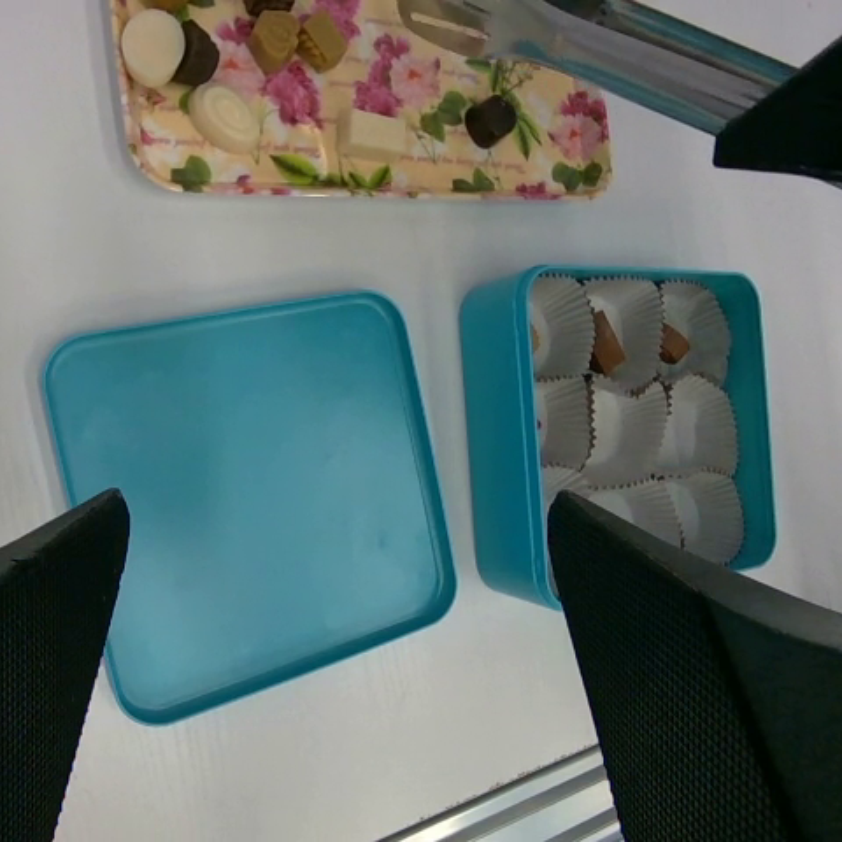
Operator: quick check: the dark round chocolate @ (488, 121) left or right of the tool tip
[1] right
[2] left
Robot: 1
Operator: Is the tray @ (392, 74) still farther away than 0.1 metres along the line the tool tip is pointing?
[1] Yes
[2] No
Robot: 1
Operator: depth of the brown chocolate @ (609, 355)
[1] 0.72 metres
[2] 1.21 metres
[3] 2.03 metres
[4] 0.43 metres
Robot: 4
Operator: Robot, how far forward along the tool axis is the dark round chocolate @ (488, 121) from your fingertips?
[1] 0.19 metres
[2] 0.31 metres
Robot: 2
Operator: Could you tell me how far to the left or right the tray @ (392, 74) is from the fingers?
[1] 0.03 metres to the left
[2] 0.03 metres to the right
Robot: 2
